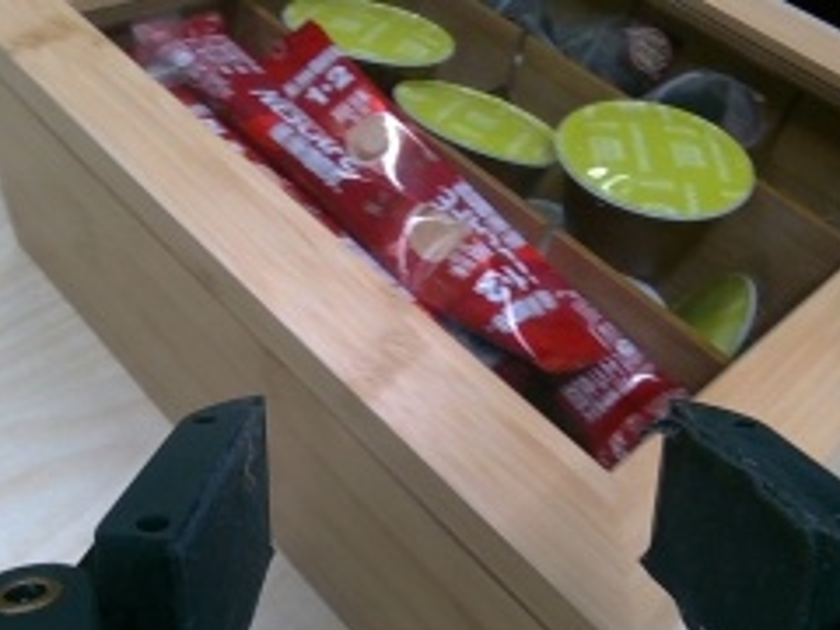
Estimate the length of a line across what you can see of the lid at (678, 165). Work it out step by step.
Physical size: about 5.4 cm
Edges: (557, 135), (754, 185)
Apparent size = sqrt((754 - 557)^2 + (185 - 135)^2) = 203 px
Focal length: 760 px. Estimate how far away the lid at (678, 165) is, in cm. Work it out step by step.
Depth = focal length * physical size / apparent size = 760 * 5.4 / 203 = 20.2 cm
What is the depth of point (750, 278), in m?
0.22
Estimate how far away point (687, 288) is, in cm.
23.3
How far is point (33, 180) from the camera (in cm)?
21.3
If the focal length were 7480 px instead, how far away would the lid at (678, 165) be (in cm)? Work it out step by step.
Depth = focal length * physical size / apparent size = 7480 * 5.4 / 203 = 199.0 cm
